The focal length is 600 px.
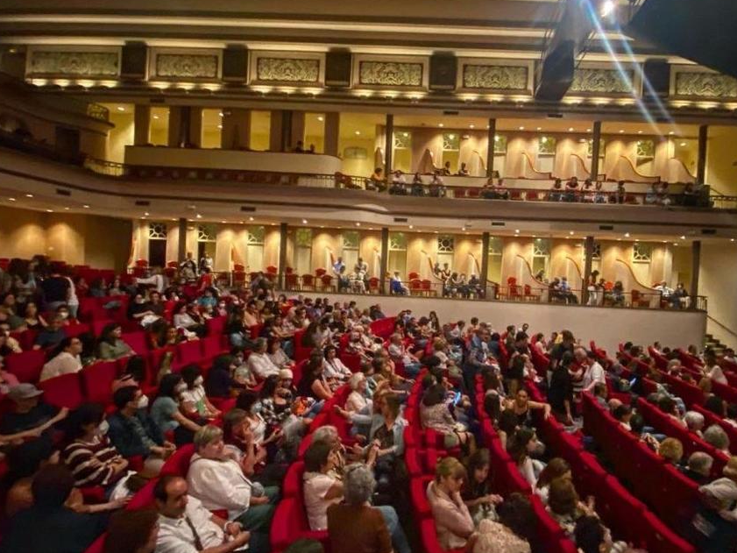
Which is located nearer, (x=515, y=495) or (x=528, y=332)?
(x=515, y=495)

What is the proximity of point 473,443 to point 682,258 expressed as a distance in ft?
60.7

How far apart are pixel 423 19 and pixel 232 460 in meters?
17.5

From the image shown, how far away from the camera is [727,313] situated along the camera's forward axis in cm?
1768

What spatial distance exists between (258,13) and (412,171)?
6.98 m

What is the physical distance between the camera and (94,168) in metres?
20.6

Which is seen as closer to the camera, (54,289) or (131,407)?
(131,407)

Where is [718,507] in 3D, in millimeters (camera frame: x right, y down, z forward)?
(2098, 1391, 3400)

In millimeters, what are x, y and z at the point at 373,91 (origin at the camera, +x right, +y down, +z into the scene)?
(208, -6036, 19756)

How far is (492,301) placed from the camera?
17.2 meters

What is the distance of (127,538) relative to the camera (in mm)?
2155

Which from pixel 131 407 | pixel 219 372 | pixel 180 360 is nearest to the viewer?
pixel 131 407

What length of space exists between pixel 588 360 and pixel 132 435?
587 centimetres

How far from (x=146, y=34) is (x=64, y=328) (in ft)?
54.0

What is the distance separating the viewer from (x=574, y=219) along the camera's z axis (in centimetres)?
1751

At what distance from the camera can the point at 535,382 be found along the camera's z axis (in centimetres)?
831

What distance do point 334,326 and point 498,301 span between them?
8189mm

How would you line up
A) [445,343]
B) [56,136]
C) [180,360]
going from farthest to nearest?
1. [56,136]
2. [445,343]
3. [180,360]

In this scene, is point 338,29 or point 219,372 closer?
point 219,372

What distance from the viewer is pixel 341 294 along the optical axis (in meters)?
17.7

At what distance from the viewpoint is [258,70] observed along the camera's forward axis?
20.4 metres

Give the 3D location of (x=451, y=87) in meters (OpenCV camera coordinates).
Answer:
(2.71, -6.10, 19.25)

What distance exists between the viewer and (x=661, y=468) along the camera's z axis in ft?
13.7
